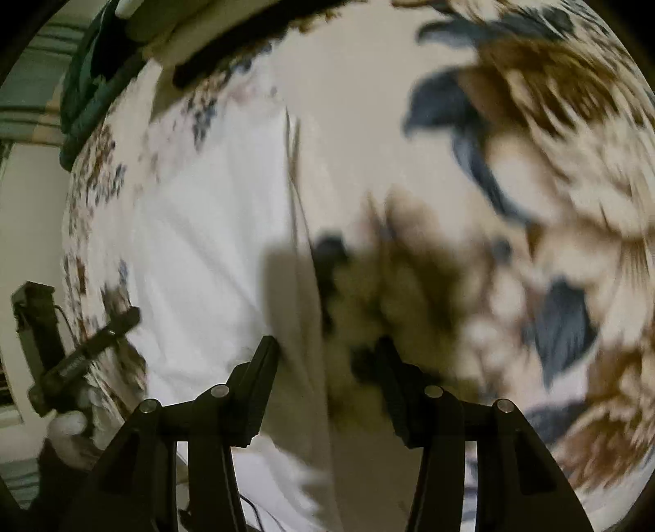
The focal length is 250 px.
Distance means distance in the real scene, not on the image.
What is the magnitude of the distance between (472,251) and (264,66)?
7.35 inches

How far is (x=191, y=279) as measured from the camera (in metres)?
0.153

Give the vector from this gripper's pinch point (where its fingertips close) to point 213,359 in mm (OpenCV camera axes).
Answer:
(-73, 17, 17)

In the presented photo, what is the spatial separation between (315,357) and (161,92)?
0.398m

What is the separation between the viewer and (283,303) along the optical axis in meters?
0.123

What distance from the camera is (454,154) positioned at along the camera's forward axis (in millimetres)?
94

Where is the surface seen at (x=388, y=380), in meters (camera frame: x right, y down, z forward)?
(0.025, 0.041, 0.091)

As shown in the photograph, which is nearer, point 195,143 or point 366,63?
point 366,63

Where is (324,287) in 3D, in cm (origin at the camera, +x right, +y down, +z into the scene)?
(0.0, 0.5, 12.2)

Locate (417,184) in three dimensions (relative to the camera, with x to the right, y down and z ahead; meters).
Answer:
(0.043, -0.042, 0.104)

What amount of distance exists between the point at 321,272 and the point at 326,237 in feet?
0.056

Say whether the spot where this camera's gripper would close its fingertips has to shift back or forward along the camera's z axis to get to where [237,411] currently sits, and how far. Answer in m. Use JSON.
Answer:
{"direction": "back", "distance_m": 0.059}

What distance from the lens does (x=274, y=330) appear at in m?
0.125

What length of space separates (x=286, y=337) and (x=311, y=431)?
57mm

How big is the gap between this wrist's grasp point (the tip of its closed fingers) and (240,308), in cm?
5.2

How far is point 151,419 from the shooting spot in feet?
0.184

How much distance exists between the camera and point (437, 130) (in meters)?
0.095

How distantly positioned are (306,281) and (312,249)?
0.016 m

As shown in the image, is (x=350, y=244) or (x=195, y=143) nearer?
(x=350, y=244)

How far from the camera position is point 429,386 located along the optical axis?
0.244 ft

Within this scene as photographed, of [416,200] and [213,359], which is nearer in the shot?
[416,200]

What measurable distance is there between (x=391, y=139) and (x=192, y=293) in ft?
0.495

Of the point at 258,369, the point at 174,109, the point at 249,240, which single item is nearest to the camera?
the point at 258,369

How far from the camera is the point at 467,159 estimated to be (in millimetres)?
91

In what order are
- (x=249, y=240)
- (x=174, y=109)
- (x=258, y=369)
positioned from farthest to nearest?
(x=174, y=109) → (x=249, y=240) → (x=258, y=369)

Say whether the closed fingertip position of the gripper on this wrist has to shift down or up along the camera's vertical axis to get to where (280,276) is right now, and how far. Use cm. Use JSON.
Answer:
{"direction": "up", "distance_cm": 3.7}

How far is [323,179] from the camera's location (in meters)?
0.120
